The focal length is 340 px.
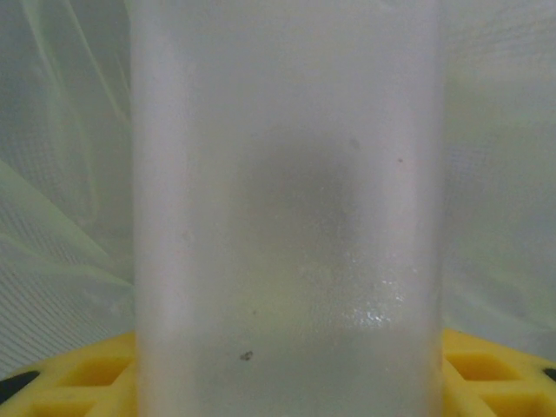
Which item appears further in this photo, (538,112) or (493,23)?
(538,112)

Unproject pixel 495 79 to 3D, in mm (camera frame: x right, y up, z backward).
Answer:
(241, 146, -381)

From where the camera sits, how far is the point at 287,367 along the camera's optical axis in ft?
0.201

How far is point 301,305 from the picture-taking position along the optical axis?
62mm

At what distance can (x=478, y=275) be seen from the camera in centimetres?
33.3

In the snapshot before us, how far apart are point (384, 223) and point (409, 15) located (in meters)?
0.040

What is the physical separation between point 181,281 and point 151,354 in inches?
0.66

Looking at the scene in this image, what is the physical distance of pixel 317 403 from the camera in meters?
0.061

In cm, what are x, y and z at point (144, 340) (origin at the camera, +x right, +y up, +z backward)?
(-2.8, -2.6, -6.8)

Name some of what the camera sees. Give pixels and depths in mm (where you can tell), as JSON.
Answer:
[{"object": "pale-green bin", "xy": [62, 216]}, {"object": "pale translucent bottle", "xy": [287, 216], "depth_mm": 63}]

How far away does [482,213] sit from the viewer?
35.0cm

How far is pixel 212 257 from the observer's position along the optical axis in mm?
62

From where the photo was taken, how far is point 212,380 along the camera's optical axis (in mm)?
61

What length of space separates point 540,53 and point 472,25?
0.286 ft

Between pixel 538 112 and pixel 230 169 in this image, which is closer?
pixel 230 169

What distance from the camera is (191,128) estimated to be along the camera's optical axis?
0.063m

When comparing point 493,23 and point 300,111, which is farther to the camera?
point 493,23

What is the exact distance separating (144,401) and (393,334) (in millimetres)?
47
